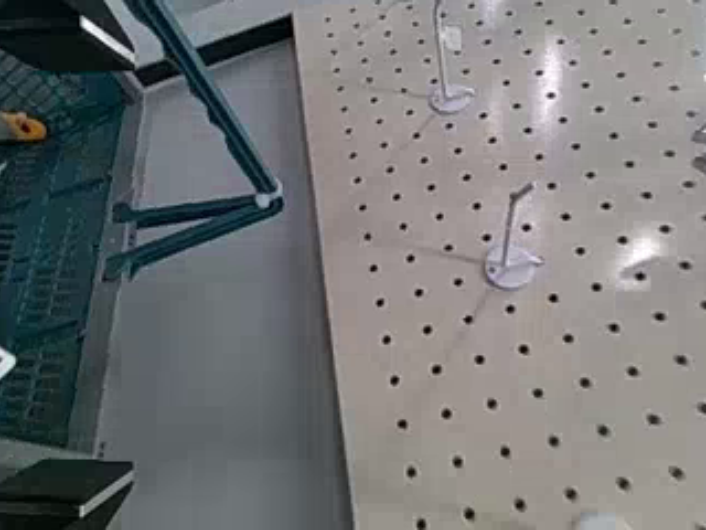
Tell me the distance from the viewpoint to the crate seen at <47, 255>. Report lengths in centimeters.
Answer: 33.9 cm.
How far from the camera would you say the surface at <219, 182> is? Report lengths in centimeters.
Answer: 50.0 cm.
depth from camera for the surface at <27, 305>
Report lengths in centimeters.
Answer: 32.1 cm.
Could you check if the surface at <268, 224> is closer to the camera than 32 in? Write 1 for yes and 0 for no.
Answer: 1
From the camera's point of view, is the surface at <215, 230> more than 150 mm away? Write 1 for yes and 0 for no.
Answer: 1
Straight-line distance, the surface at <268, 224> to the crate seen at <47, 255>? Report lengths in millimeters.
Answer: 178 mm.
